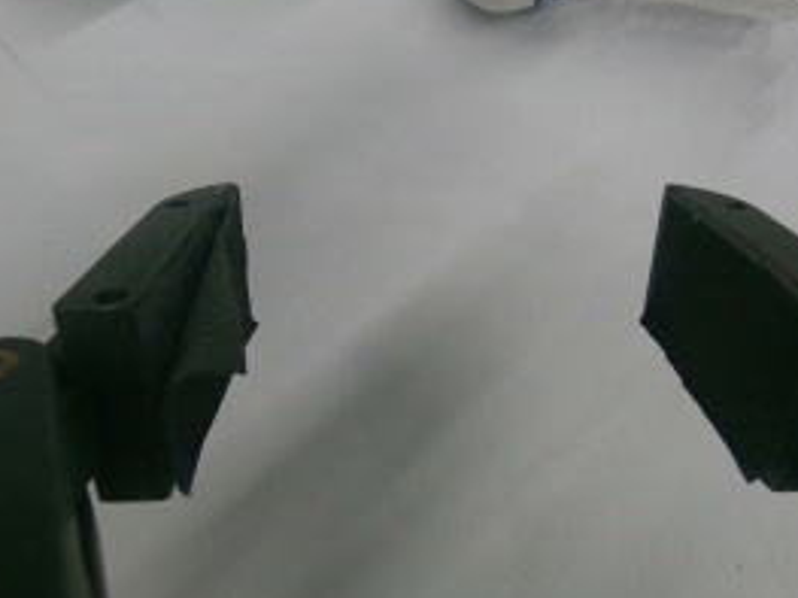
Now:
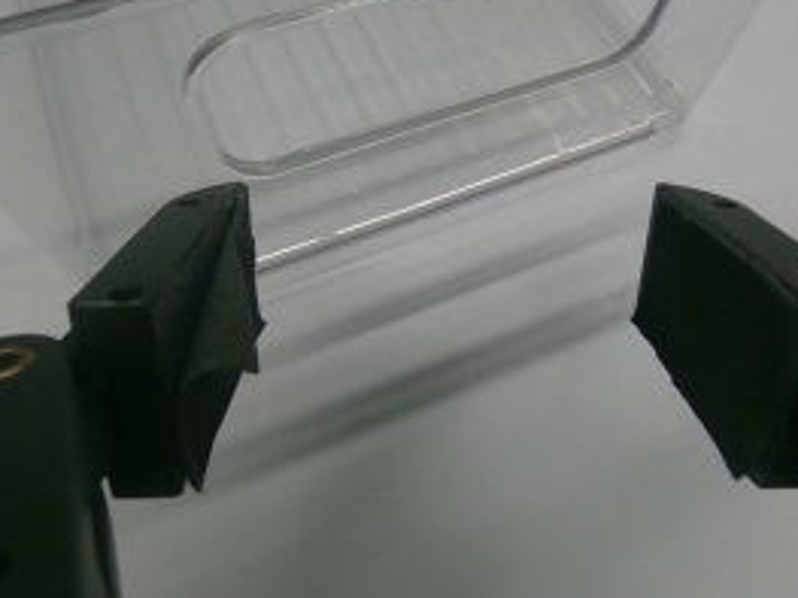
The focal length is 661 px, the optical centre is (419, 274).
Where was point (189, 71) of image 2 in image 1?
out of view
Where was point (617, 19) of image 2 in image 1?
hidden
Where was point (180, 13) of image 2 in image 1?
out of view
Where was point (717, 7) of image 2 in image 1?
out of view
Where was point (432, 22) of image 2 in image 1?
out of view
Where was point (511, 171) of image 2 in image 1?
out of view
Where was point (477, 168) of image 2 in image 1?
out of view
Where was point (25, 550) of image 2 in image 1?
on the gripper
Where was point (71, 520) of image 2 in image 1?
on the gripper
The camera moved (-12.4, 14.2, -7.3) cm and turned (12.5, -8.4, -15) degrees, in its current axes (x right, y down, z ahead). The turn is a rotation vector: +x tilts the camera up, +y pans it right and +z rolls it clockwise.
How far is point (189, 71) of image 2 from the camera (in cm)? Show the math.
Same point in image 1: out of view, so can't triangulate
Depth by eye: about 9.0 cm
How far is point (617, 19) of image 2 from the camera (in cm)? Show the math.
Same point in image 1: hidden, so can't triangulate
Depth by eye: about 19.0 cm
